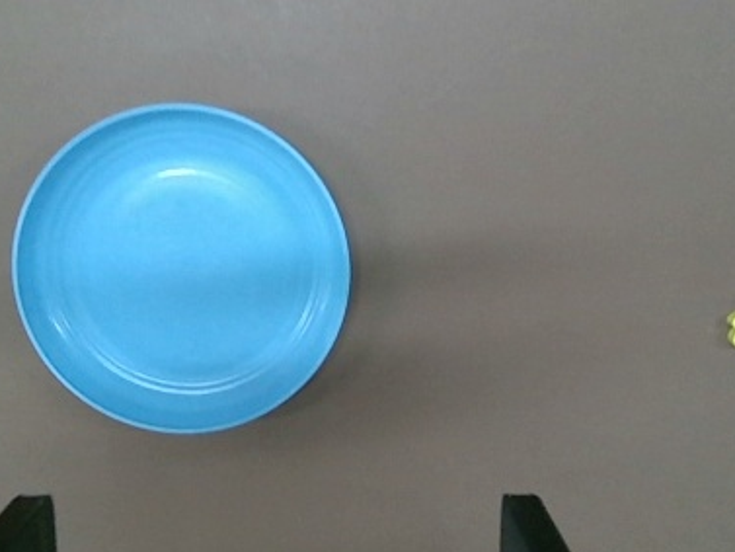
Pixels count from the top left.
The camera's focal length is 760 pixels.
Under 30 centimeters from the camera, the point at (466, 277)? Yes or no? no
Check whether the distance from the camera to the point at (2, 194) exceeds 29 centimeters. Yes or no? yes
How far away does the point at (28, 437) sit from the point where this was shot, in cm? 47.8 centimeters
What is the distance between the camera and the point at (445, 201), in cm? 46.8 centimeters
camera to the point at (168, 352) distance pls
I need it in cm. 46.6 centimeters
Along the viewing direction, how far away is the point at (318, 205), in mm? 441 millimeters
